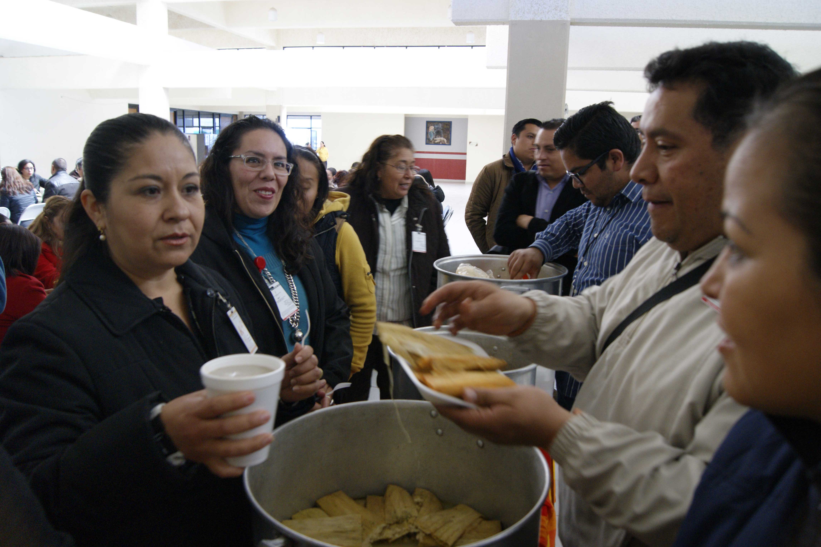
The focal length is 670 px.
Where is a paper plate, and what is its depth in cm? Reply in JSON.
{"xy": [433, 392], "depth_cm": 74.5}
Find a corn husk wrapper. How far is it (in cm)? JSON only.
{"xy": [417, 342], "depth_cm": 93.3}
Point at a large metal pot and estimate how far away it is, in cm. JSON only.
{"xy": [397, 460], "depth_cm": 97.5}
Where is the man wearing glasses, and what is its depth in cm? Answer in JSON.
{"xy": [598, 217], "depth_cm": 156.3}
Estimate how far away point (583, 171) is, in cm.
153.7
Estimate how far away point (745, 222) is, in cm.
54.8
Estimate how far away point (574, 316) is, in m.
0.982
